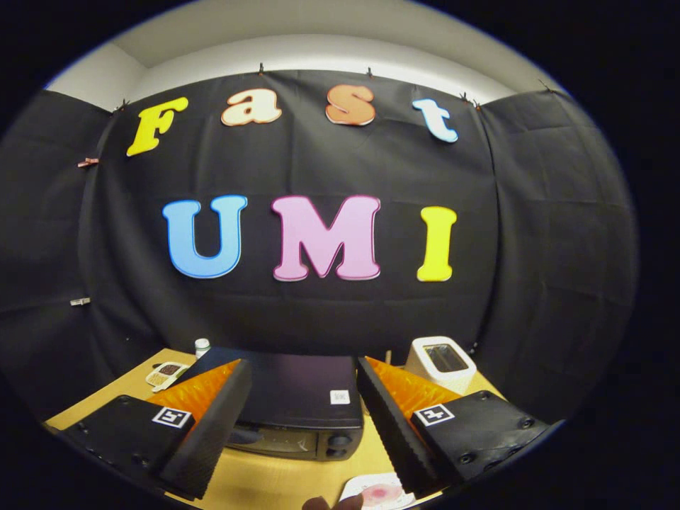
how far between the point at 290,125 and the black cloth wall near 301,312 781mm
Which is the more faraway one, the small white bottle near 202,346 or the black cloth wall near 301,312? The black cloth wall
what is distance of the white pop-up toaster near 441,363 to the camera 469mm
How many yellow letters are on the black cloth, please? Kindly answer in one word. Two
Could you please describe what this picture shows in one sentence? A fisheye view shows a two-jawed gripper over a wooden table with a black appliance and a white boxy item on it, in front of black cloth decorated with colourful letters.
